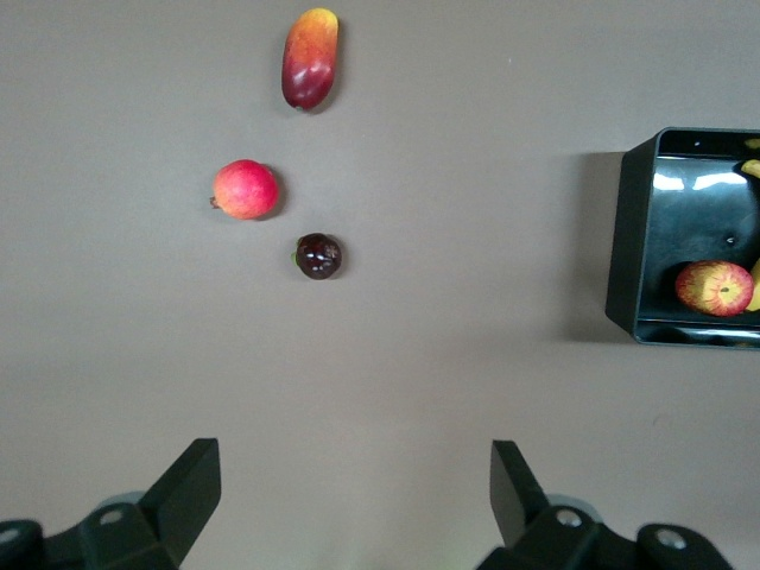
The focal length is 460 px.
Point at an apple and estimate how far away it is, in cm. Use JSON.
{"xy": [715, 289], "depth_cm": 54.0}
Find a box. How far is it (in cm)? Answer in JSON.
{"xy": [629, 238], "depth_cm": 55.2}
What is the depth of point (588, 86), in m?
0.585
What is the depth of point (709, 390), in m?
0.630
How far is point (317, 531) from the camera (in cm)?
69.9
